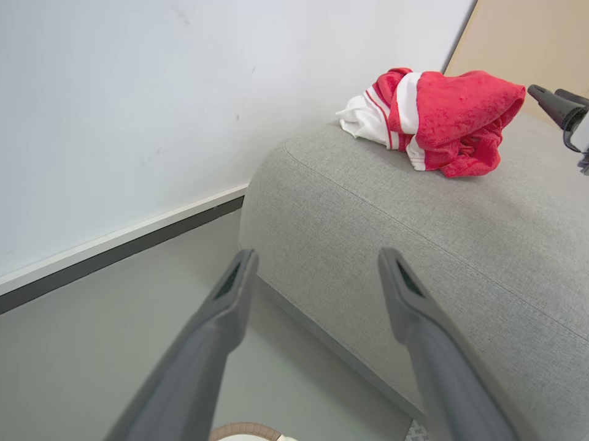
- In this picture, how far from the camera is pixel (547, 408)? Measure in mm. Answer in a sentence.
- It's roughly 289 mm from the lens.
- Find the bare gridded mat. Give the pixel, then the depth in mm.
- I can't see the bare gridded mat here.
